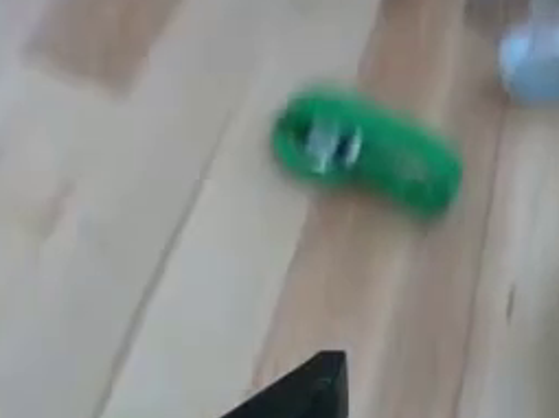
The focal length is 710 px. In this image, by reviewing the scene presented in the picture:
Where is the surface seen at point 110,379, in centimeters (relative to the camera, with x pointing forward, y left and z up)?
(25.9, 5.7, -6.0)

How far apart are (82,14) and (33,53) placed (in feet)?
0.10

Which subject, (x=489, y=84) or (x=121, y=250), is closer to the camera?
(x=121, y=250)

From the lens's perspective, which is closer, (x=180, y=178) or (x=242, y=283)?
(x=242, y=283)

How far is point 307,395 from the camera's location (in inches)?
3.44

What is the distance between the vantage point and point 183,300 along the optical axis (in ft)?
0.91

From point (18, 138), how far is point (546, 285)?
224 millimetres

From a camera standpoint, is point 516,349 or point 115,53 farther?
point 115,53

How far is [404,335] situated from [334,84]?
0.421 ft

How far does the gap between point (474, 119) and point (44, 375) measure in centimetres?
21.8

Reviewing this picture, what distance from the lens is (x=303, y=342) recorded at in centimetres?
27.3

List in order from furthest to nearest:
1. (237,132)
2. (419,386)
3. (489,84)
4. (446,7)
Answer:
1. (446,7)
2. (489,84)
3. (237,132)
4. (419,386)

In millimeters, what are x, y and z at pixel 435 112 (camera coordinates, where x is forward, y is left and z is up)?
(341, -75, 47)

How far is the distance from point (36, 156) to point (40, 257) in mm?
44

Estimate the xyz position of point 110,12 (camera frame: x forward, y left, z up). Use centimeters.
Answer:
(34.7, 7.2, 8.7)

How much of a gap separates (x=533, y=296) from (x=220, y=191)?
5.51 inches

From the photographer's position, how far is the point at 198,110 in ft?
1.06

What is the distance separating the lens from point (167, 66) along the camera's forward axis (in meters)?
0.33

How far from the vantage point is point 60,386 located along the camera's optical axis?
0.26 metres

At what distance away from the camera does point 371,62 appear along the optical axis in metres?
0.35

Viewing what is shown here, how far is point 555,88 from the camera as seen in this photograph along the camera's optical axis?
1.134 feet

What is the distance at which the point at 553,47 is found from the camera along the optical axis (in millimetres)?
325

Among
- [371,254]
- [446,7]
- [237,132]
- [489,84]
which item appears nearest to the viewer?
[371,254]
